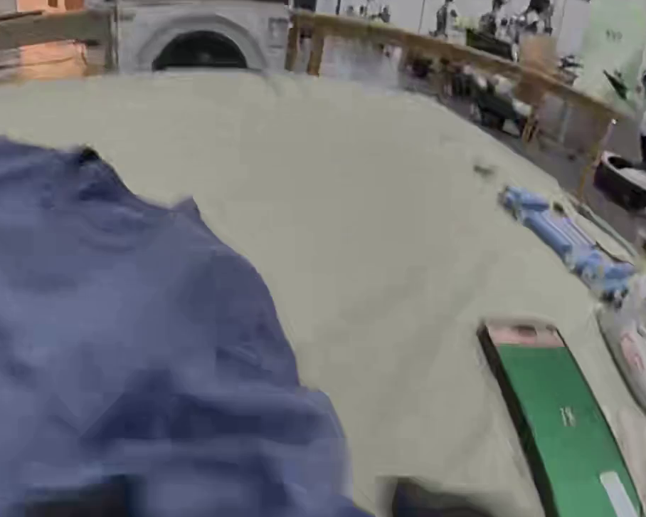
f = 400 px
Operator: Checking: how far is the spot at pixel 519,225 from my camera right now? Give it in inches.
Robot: 18.9 inches
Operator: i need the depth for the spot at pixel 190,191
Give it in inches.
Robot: 14.6 inches
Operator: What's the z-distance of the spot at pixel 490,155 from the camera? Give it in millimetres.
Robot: 734 millimetres
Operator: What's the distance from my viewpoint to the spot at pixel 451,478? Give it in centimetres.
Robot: 18.4 centimetres
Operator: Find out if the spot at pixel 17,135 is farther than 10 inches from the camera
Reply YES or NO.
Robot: YES
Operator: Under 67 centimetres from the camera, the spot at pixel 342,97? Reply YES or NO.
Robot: NO
